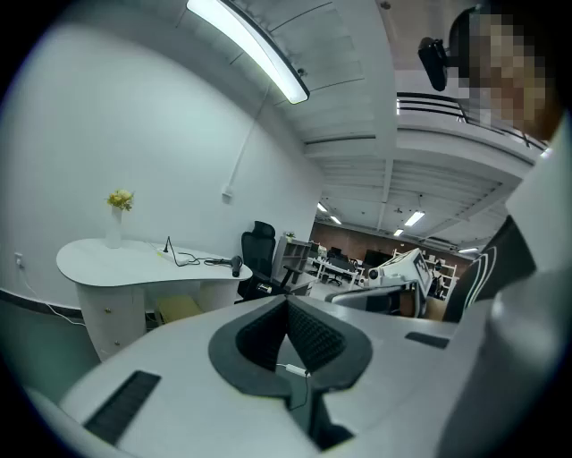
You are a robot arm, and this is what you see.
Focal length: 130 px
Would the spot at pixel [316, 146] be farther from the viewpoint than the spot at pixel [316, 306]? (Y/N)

Y

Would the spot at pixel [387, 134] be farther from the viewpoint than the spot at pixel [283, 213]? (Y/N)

N

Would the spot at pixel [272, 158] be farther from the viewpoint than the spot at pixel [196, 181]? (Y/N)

Y

